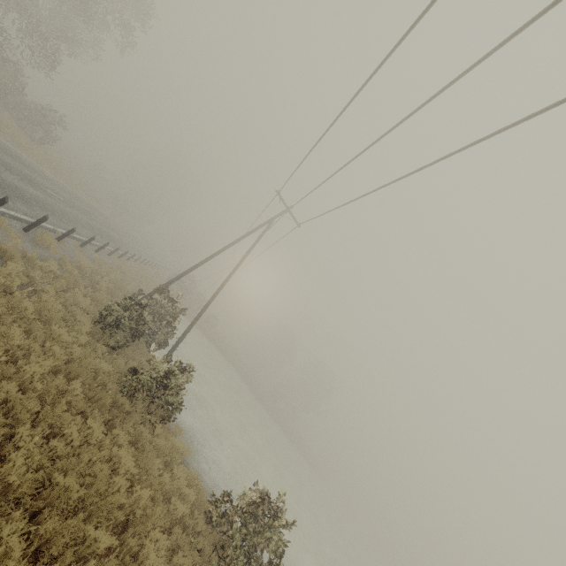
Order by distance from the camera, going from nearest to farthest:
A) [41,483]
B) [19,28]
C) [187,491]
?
[41,483] → [187,491] → [19,28]

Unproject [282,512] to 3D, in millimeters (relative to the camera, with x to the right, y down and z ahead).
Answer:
(-12, 6301, 7770)

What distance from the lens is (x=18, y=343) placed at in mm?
6484

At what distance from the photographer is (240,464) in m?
16.8

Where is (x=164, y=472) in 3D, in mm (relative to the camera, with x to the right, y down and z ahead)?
(-3560, 5677, 8469)

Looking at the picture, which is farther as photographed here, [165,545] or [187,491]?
[187,491]

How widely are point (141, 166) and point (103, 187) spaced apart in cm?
1029

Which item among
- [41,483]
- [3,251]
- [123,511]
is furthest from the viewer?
[3,251]

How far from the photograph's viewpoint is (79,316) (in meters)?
9.84

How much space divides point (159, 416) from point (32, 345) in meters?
4.56

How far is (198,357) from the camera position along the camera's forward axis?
27406mm

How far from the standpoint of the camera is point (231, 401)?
27.3 metres

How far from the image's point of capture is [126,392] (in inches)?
353

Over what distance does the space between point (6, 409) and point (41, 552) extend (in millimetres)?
2466

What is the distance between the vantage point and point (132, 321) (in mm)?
11367

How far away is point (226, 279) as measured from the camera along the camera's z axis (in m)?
18.2

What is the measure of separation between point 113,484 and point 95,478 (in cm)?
40

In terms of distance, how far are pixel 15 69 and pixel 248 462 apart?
33.6m

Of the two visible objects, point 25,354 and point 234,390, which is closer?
point 25,354

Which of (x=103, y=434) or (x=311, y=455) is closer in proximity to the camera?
(x=103, y=434)
